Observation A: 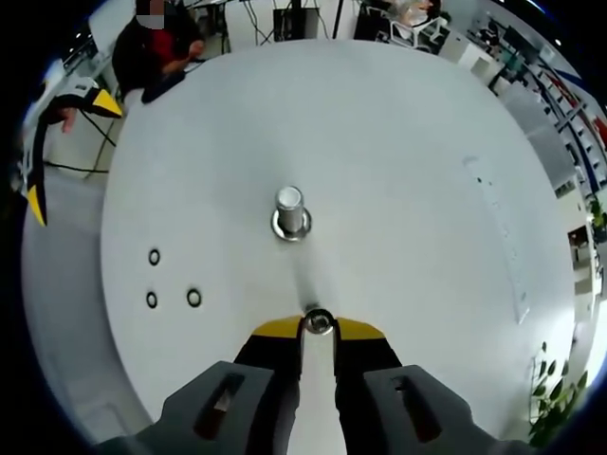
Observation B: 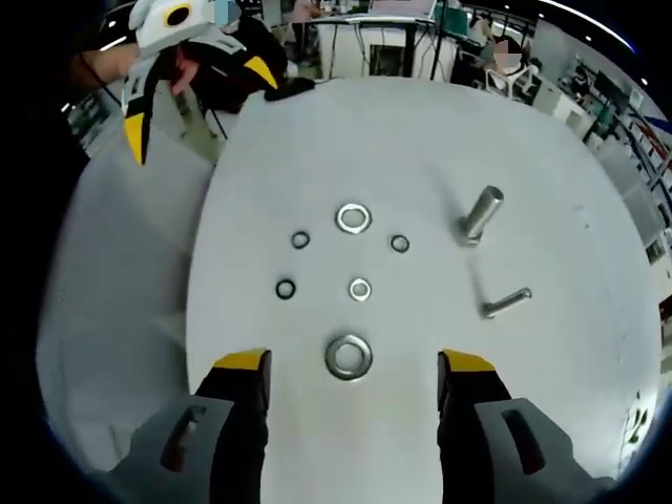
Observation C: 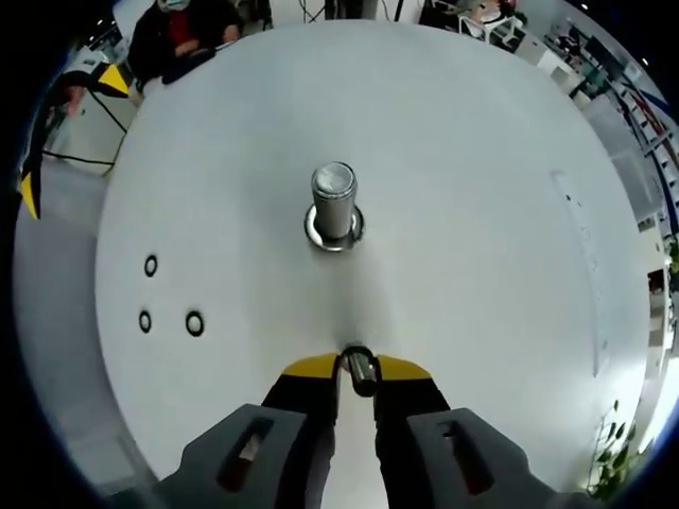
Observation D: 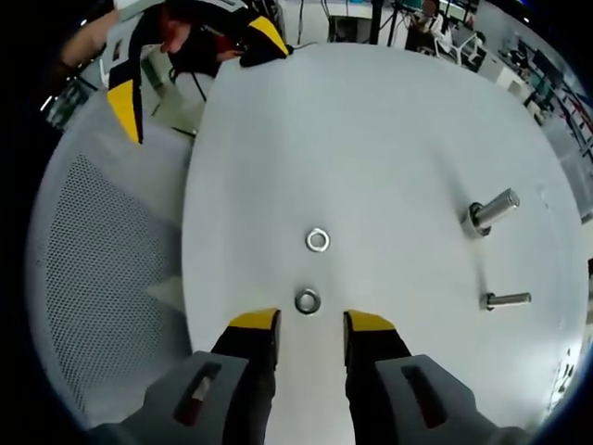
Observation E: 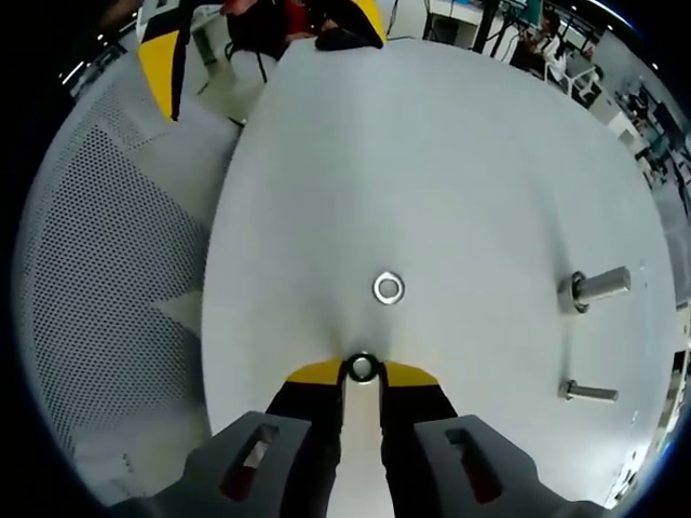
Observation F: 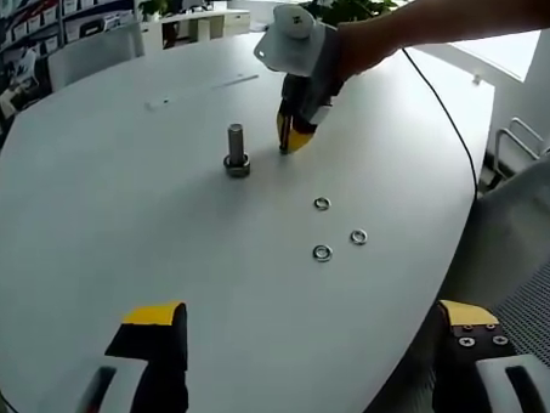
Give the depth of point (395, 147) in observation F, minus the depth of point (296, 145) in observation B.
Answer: 0.133 meters.
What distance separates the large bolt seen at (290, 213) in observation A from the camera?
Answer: 0.133 meters.
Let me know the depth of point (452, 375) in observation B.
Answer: 0.067 meters.
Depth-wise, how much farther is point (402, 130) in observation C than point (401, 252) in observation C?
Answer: 0.027 meters.
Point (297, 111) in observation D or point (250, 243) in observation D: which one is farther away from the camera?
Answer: Point (297, 111) in observation D.
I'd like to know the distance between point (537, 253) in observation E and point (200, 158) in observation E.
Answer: 0.288 meters.
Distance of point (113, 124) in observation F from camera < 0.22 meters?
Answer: Nope.
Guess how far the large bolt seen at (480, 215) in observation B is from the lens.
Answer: 0.160 meters.
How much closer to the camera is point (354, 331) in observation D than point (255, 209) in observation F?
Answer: 0.212 meters.
